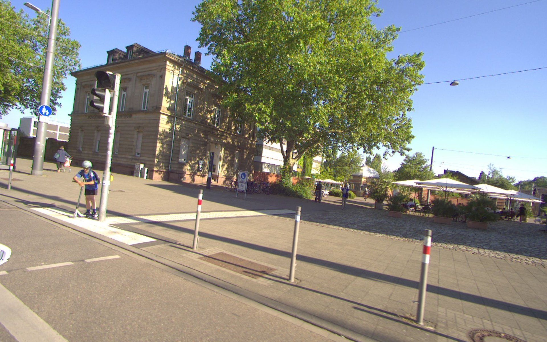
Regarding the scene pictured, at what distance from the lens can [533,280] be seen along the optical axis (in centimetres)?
585

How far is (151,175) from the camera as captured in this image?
22.6m

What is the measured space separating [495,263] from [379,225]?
528 centimetres

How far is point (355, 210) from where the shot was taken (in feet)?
69.9

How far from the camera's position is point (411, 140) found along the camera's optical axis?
90.0 feet

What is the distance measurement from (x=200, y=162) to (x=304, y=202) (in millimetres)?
10838

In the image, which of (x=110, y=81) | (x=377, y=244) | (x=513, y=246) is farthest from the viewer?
(x=513, y=246)

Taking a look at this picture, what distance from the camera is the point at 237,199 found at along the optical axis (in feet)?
55.9

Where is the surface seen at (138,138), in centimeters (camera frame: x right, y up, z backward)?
(-1179, 332, -2440)

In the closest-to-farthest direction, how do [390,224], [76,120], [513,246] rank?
[513,246]
[390,224]
[76,120]

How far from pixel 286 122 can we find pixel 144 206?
11.1m

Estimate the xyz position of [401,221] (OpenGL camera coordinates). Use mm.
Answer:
(7205, -2327, -15997)

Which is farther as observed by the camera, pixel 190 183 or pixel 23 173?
pixel 190 183

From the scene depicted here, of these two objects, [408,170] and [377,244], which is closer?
[377,244]

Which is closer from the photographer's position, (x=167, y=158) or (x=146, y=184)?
(x=146, y=184)

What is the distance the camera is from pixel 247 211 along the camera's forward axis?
483 inches

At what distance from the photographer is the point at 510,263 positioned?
23.3 feet

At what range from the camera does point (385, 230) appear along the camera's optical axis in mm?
10946

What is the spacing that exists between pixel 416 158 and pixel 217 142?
32.4 meters

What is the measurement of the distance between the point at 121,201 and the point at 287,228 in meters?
6.40

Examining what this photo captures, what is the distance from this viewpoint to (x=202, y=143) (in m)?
26.4

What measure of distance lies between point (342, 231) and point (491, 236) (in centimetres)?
760

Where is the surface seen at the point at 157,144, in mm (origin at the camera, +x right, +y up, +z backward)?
(-9414, 2626, -22503)
